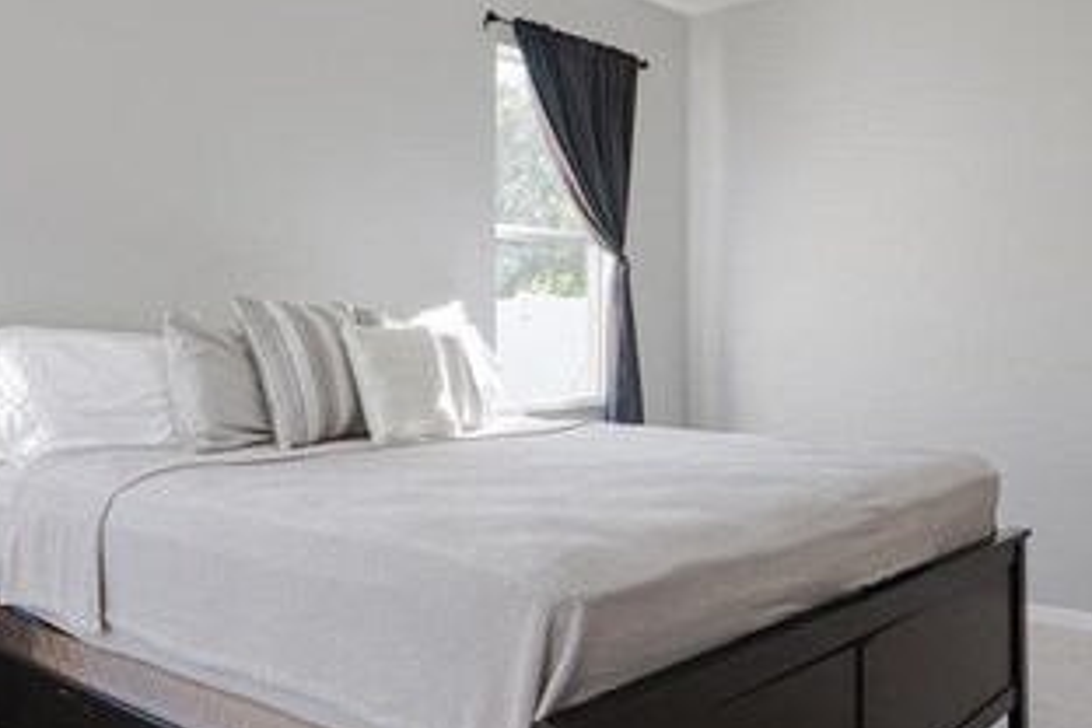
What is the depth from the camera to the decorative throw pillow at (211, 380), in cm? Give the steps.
Opposite edges: (217, 317), (217, 448)
Real span across the view ≈ 33.1 cm
Span in the image = 448 − 317 = 131 px
Focal length ≈ 1110 px
Distance from the camera = focal length × real span ÷ span in the image = 1110 × 33.1 ÷ 131 = 280.5 cm
